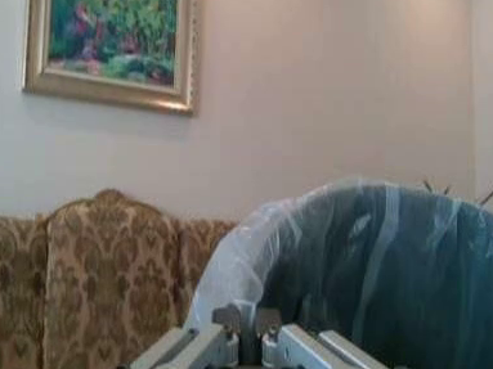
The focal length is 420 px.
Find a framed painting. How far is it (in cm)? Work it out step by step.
Position in the image: (112, 12)
Endpoints: (28, 4), (199, 14)
Apparent size = sqrt((199 - 28)^2 + (14 - 4)^2) = 171 px
Actual size ≈ 80.2 cm
Depth = focal length * actual size / apparent size = 420 * 80.2 / 171 = 197.0 cm
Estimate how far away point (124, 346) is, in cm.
157.9
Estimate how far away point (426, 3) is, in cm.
291.9
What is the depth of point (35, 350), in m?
1.478
